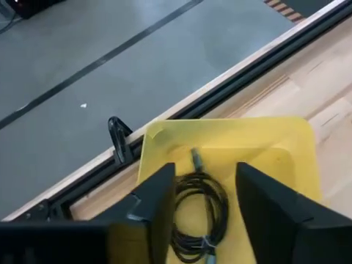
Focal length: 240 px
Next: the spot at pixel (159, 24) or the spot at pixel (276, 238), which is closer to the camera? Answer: the spot at pixel (276, 238)
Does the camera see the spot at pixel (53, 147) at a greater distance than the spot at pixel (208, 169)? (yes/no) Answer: yes
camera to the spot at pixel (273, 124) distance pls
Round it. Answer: 11 in
